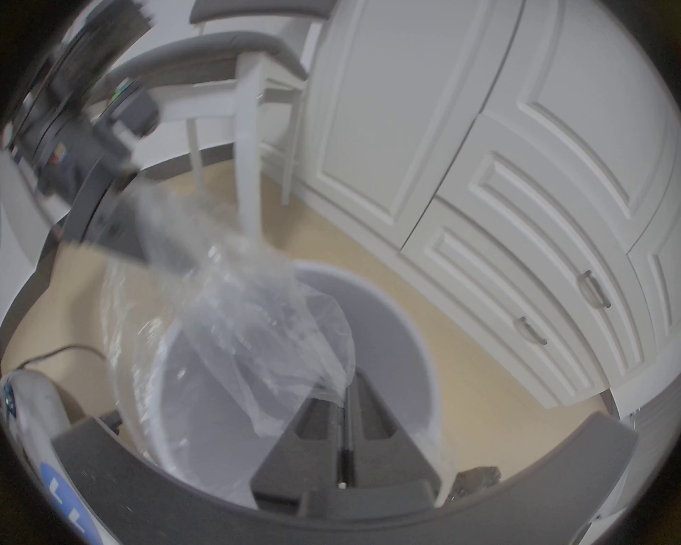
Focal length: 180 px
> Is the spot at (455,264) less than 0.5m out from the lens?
Yep.
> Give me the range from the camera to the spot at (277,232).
About 0.545m from the camera.
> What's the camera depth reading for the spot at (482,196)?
0.283m from the camera.
